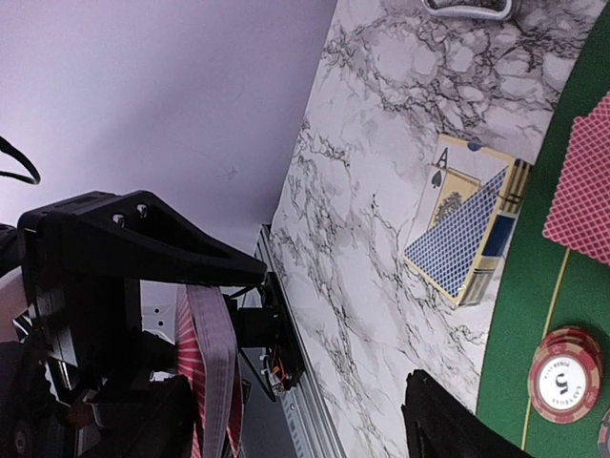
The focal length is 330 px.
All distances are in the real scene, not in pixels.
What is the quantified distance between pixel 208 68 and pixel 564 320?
51.8 cm

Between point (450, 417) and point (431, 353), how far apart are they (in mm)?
162

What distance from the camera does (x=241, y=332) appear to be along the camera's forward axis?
1.486 feet

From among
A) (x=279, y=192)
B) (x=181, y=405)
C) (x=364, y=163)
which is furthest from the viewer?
(x=279, y=192)

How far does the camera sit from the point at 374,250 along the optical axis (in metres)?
0.291

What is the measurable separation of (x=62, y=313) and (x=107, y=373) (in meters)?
0.055

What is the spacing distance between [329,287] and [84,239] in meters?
0.295

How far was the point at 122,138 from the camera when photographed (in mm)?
482

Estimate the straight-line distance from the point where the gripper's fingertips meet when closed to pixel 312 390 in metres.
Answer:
0.325

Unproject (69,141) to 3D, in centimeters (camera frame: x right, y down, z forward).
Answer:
(-38.9, -14.4, 45.5)

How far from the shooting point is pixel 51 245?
0.323 feet

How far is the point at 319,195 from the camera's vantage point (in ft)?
1.351

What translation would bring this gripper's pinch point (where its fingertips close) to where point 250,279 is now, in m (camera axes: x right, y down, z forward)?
(-0.019, -0.031, 0.032)

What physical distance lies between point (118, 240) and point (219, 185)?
1.608 feet

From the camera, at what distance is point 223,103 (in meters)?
0.494

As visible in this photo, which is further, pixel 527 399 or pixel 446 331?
pixel 446 331

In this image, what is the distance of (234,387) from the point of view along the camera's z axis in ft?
0.308

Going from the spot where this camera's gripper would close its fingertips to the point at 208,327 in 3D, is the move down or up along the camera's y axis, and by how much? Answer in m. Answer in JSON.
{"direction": "up", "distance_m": 0.022}

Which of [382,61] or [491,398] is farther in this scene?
[382,61]

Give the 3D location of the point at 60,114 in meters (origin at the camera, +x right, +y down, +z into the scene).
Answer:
(-0.391, -0.184, 0.424)

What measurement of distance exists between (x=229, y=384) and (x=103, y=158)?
539 millimetres

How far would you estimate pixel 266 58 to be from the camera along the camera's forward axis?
466 millimetres

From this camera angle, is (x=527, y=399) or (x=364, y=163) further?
(x=364, y=163)

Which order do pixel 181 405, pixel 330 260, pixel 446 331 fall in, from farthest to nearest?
pixel 330 260 → pixel 446 331 → pixel 181 405

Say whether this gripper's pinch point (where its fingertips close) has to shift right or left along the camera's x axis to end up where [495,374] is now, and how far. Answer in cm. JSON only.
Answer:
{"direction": "right", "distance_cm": 11.4}

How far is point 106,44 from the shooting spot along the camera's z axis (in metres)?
0.385

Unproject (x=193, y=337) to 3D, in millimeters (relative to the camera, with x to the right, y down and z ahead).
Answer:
(-32, 34, 94)
